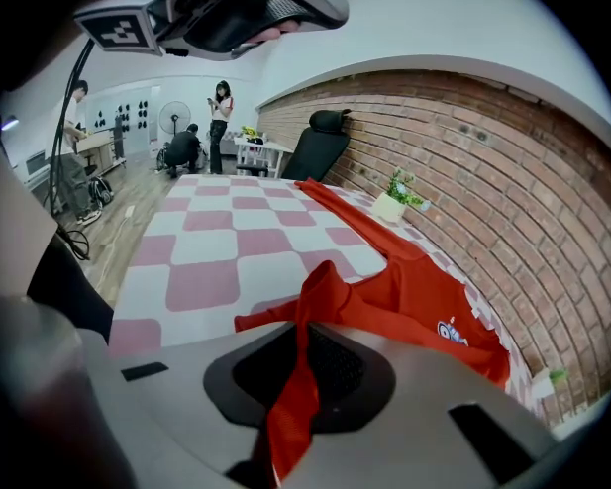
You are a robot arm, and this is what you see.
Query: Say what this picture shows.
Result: A gripper holds part of a red garment over a table with a pink and white checkered cover, with a brick wall to the right and people in the background.
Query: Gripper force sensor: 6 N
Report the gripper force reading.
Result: The gripper force reading is 6 N.
Query: Who's closer to the camera, the small pale pot at (391,211) or the spot at pixel (180,151)?
Result: small pale pot at (391,211)
Query: depth check: the spot at pixel (279,280) vs the spot at pixel (223,343), which is farther
Result: spot at pixel (279,280)
Query: How far is the spot at pixel (424,290) from the small pale pot at (391,211) in cm? A rough figure will do. Number only.
Result: 31
Query: Estimate depth: the spot at pixel (239,121). Use cm. A rough figure will do. Number only.
Result: 281
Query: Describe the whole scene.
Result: A red long-sleeved garment is spread on a checkered table, with part of it caught in the gripper at the bottom of the view. A potted plant and a black office chair are near the brick wall on the right. In the room behind, three people are near a standing fan and some tables.
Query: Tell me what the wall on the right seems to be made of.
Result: It seems to be made of reddish-brown bricks.
